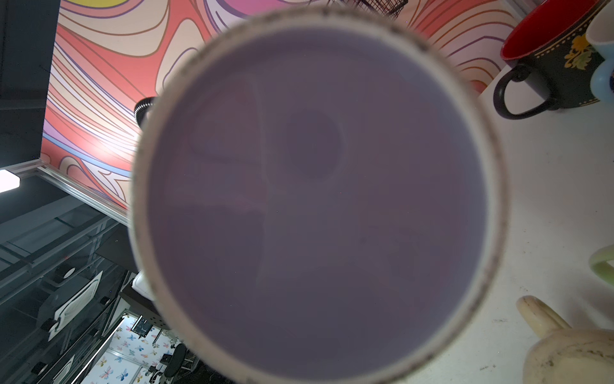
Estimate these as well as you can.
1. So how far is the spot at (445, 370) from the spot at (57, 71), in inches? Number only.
40.1
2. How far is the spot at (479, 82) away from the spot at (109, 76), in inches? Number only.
37.4
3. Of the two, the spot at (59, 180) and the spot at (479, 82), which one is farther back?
spot at (59, 180)
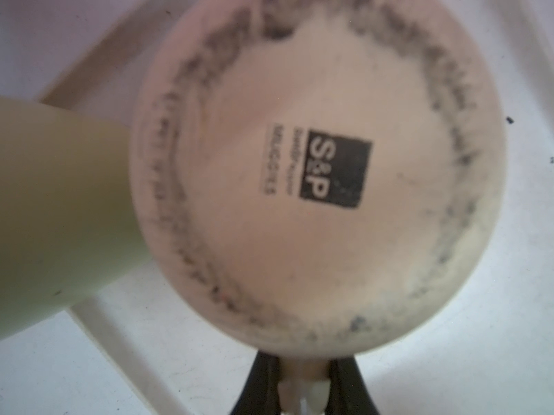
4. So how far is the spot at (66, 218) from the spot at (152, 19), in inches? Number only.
3.8
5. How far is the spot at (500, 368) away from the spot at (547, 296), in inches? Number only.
1.9
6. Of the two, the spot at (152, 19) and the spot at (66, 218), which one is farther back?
spot at (152, 19)
